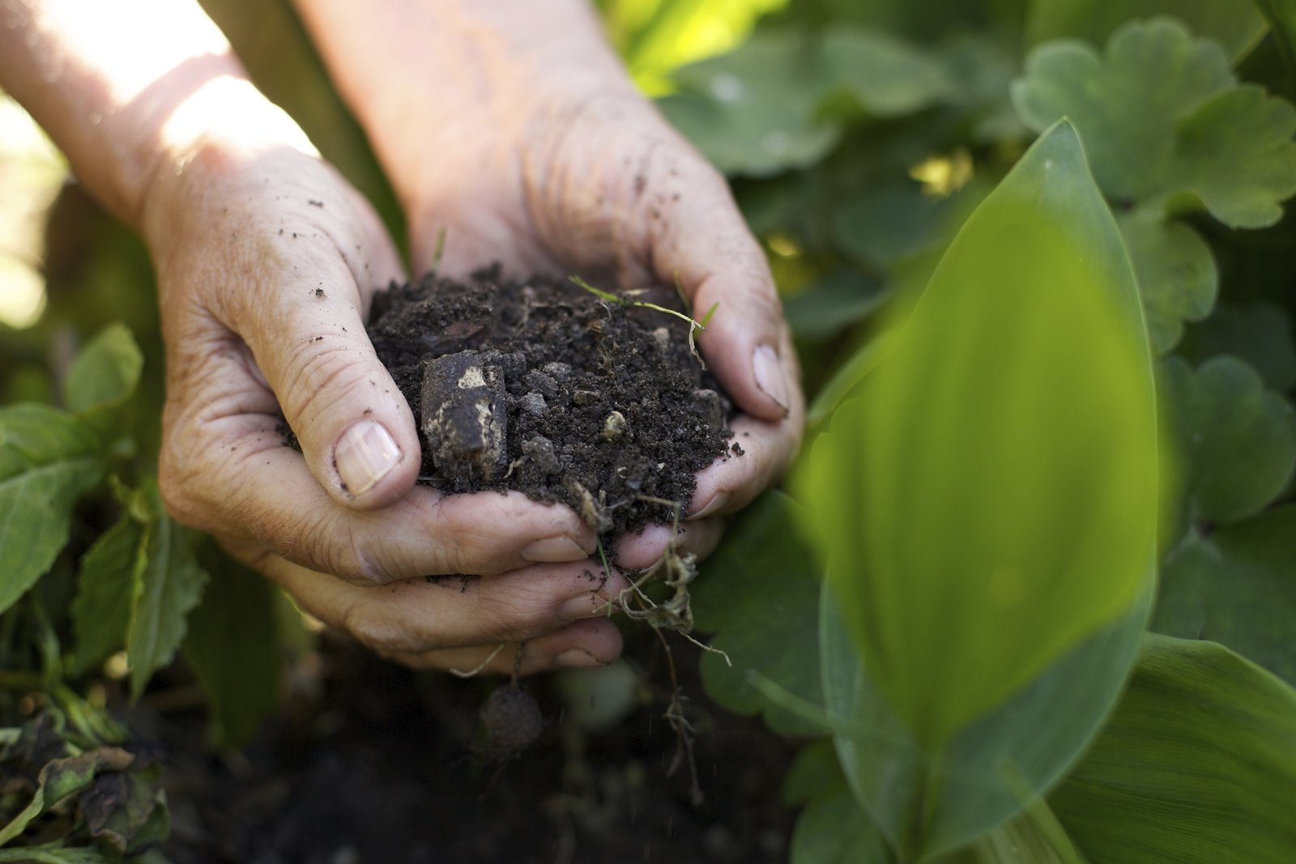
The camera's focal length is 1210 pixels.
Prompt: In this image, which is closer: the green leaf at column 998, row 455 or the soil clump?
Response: The green leaf

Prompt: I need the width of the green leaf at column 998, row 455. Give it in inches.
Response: 2.4 inches

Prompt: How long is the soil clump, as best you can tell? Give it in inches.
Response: 3.9 inches

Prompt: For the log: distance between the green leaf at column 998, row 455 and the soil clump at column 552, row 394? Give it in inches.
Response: 4.8 inches

